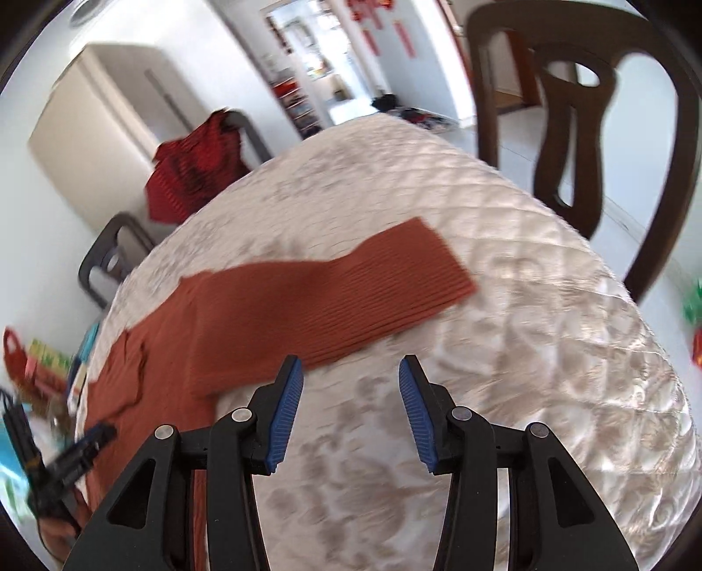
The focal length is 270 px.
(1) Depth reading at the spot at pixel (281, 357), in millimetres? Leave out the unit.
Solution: 147
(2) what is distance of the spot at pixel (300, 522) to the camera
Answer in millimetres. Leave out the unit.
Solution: 93
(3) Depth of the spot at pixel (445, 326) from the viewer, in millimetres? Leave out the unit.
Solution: 128
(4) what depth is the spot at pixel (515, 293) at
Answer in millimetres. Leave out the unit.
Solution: 118
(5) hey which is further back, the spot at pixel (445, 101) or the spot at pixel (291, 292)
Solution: spot at pixel (445, 101)
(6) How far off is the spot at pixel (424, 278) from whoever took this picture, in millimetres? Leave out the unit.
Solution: 141
